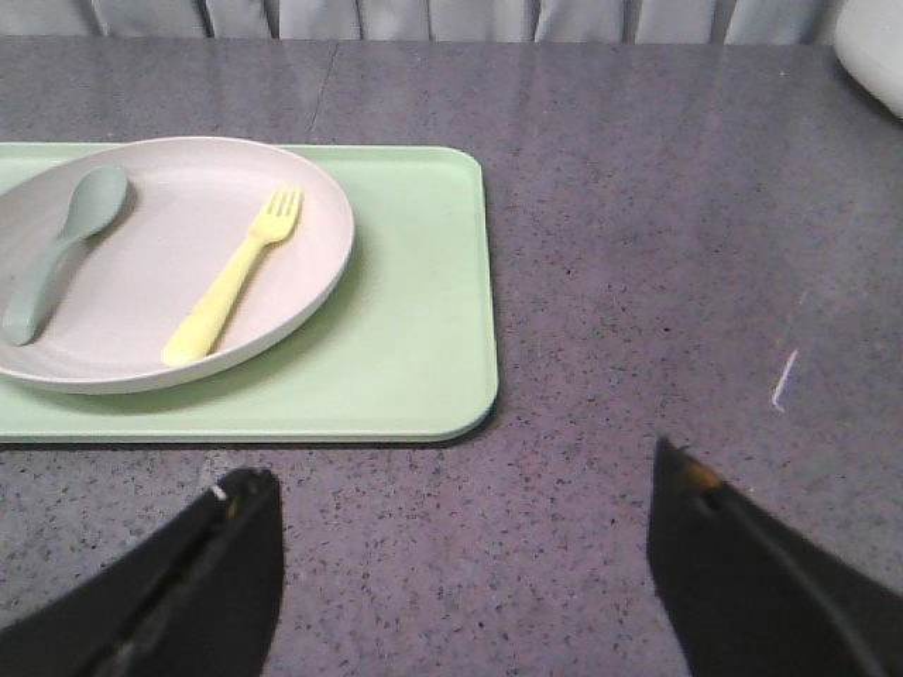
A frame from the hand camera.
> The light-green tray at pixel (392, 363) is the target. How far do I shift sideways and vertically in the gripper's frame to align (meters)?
To line the gripper up with the light-green tray at pixel (392, 363) in its own frame, it should move 0.033 m left and 0.077 m down.
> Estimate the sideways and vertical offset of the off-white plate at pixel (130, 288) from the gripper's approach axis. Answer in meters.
The in-plane displacement from the gripper axis to the off-white plate at pixel (130, 288) amounts to 0.189 m left and 0.053 m down.
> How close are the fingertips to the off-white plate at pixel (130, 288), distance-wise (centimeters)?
The gap between the jaw tips and the off-white plate at pixel (130, 288) is about 34.8 cm.
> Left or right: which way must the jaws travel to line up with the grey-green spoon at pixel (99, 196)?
To reach the grey-green spoon at pixel (99, 196), the hand has to go left.
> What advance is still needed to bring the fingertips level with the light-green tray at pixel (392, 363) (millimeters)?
The remaining forward travel before the fingers are even with the light-green tray at pixel (392, 363) is 235 mm.
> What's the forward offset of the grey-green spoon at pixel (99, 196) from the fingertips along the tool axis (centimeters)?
Ignoring sideways offset, the grey-green spoon at pixel (99, 196) is ahead of the fingertips along the gripper's pointing direction by 36.2 cm.
